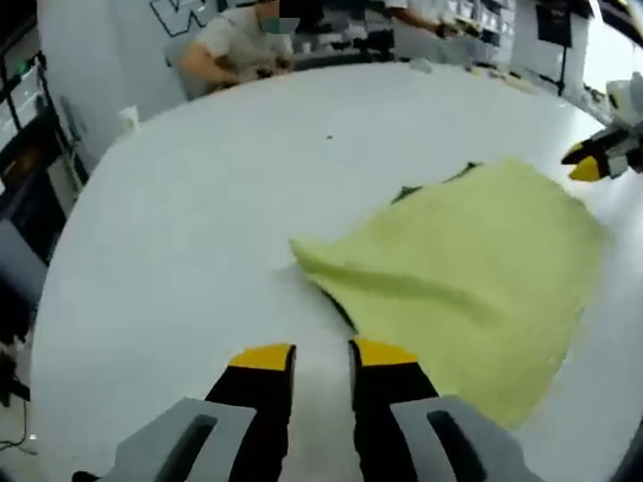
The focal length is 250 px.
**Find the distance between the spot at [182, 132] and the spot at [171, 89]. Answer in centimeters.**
About 197.1 cm apart.

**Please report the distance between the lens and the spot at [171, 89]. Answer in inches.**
Approximately 66.6 in.

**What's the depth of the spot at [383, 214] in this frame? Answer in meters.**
Its depth is about 0.226 m.

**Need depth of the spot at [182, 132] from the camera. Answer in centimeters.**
Around 45.7 cm.

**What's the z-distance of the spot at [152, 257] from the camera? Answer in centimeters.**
21.8 cm, roughly.

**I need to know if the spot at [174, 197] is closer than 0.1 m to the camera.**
No.

